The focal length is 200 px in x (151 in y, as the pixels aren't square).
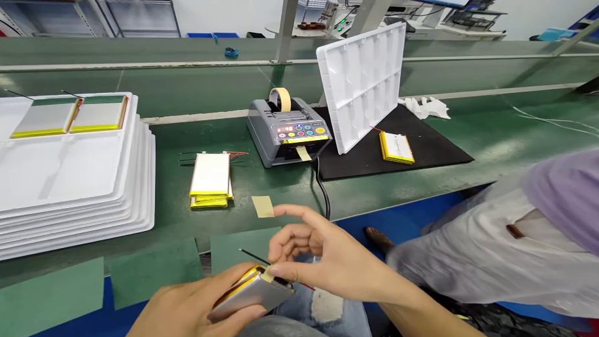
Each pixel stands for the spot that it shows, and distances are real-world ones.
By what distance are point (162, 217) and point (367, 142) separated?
520mm

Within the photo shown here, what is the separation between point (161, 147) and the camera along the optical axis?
16.41 inches

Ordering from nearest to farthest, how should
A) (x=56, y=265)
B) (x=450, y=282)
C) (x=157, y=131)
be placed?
(x=56, y=265)
(x=157, y=131)
(x=450, y=282)

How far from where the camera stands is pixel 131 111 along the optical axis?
1.007 ft

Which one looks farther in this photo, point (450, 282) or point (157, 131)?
point (450, 282)

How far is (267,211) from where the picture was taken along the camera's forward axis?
0.219 m

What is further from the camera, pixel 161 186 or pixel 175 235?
pixel 161 186

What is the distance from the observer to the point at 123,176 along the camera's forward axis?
24.0 cm

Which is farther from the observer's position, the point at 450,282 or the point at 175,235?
the point at 450,282

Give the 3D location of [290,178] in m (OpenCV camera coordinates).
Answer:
(-0.023, 0.027, 0.454)

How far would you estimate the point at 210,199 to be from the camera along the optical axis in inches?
13.54

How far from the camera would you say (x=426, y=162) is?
57.6 centimetres

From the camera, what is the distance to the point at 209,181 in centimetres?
34.1

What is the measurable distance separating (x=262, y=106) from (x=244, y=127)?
152 mm

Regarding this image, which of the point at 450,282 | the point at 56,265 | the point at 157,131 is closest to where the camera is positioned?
the point at 56,265

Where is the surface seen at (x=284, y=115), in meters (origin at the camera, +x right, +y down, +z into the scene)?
(-0.032, -0.136, 0.390)

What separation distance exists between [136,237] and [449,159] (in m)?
0.745

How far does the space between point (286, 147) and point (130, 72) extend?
0.736 m

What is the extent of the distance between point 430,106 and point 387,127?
0.277 meters

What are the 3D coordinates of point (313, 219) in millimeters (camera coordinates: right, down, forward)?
(11, 67, 217)

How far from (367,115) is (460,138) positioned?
0.333 m

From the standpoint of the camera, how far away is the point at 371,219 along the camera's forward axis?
4.773ft

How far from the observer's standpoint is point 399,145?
22.52 inches
